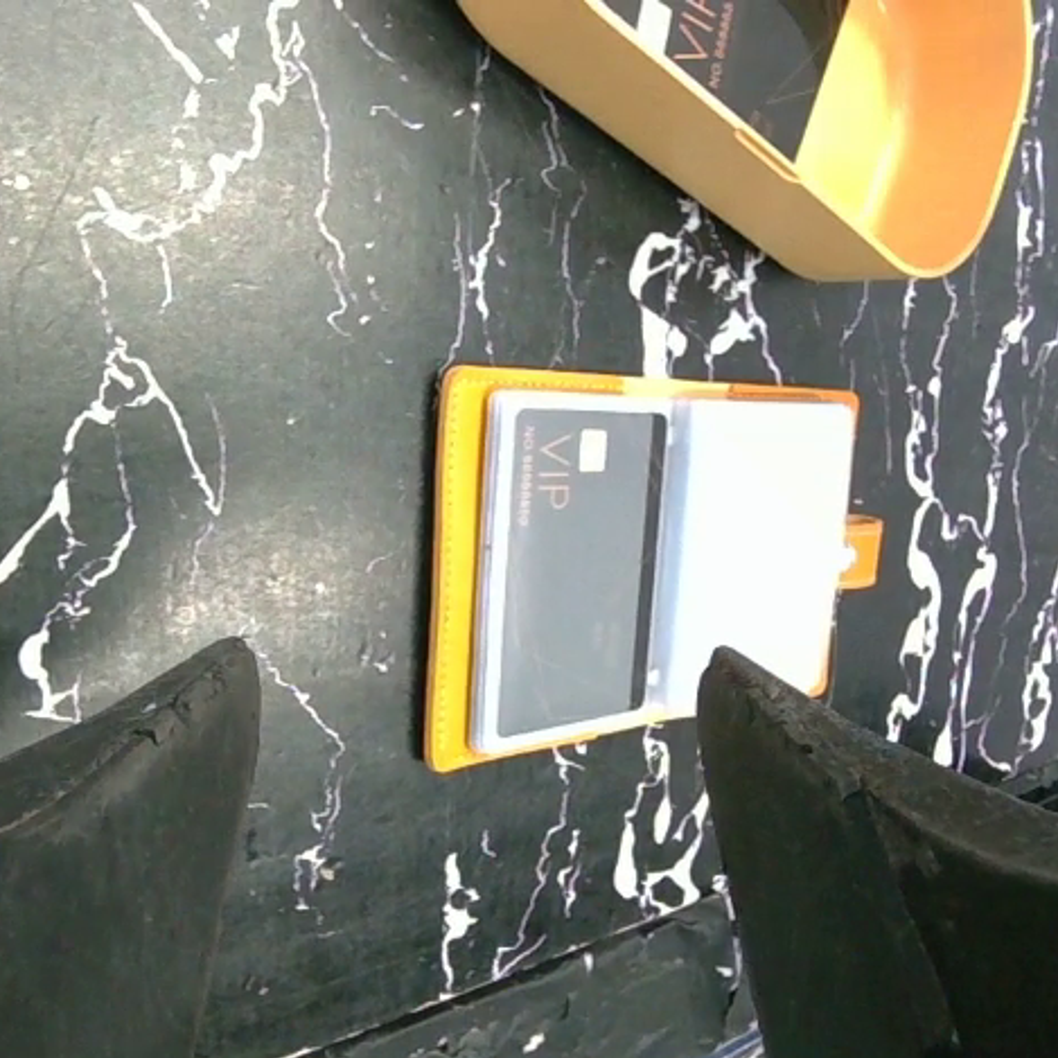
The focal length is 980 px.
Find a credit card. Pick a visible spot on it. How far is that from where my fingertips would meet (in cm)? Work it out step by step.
Where the fingertips would meet: at (474, 667), depth ≈ 14.9 cm
Credit card: at (589, 452), depth ≈ 25.7 cm
Forward = object depth - fingertip depth = 25.7 - 14.9 = 10.8 cm
Right of the fingertips ≈ 2.9 cm
Down from the fingertips ≈ -4.4 cm
Total distance = √(forward² + right² + down²) = √(10.8² + 2.9² + (-4.4)²) = 12.0 cm
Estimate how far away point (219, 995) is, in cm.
23.5
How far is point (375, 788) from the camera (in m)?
0.251
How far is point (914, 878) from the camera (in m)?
0.075
